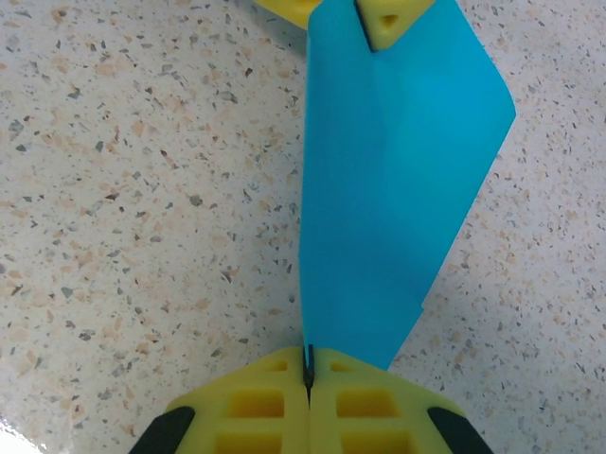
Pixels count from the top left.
Straight-line distance, point (304, 212) to the paper located at (389, 189): 3 centimetres.
For point (588, 342) versus point (152, 146), closer to the camera is point (152, 146).
The depth of point (318, 122) is 12 centimetres.
The estimated depth of the paper located at (389, 189) from the camera is 13 centimetres.
The camera depth at point (191, 72) is 12 centimetres.
